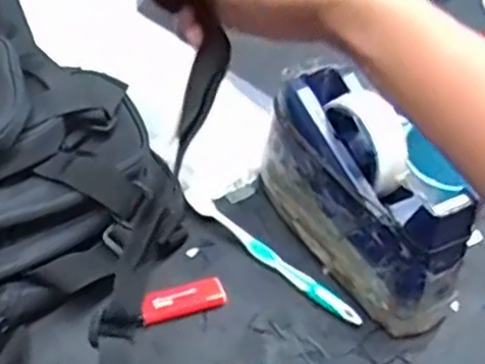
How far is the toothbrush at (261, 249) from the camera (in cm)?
58.0
